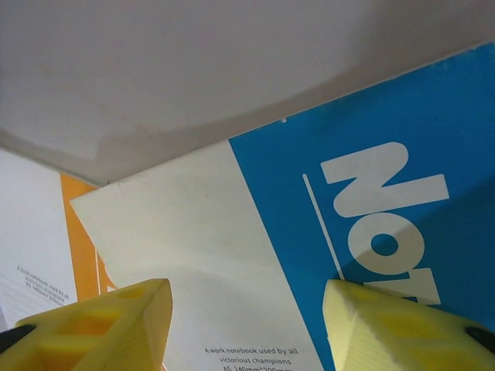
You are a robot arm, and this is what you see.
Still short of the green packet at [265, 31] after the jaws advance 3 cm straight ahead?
Not in view.
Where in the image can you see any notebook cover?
[371, 193]
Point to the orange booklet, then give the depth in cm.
[39, 255], 15.8 cm
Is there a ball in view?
Nope.
